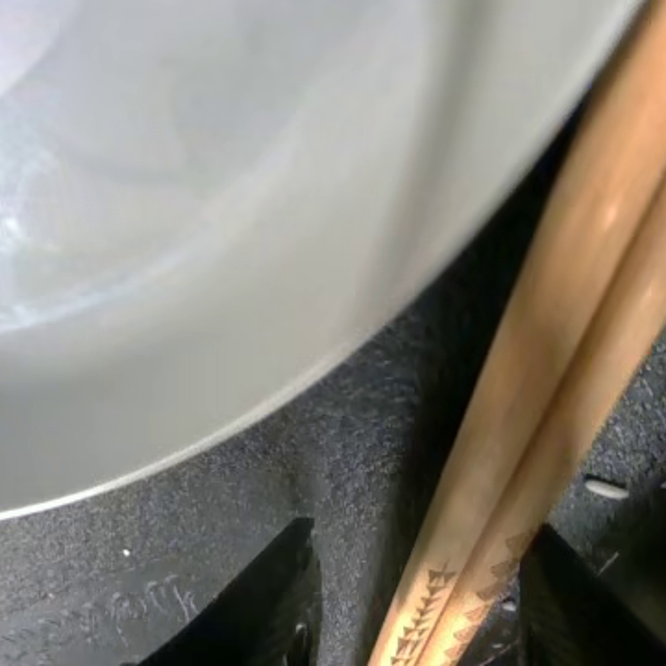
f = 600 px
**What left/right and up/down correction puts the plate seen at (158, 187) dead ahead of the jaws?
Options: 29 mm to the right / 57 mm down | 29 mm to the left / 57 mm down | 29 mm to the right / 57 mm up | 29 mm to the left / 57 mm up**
29 mm to the left / 57 mm up

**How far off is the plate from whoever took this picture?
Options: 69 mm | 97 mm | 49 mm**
69 mm

